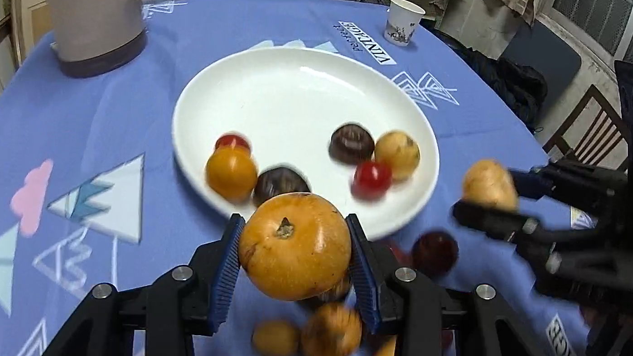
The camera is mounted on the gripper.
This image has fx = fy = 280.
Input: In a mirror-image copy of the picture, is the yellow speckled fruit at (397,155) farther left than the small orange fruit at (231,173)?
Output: yes
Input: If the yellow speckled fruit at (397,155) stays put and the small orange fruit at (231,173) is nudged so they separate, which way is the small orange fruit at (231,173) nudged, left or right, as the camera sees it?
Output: left
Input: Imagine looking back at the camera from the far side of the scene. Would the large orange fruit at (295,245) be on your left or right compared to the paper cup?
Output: right
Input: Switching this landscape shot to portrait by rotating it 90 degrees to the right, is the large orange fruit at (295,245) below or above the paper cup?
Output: above
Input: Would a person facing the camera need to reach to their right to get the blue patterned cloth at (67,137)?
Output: yes
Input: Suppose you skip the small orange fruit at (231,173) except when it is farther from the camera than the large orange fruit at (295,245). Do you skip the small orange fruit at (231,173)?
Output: no
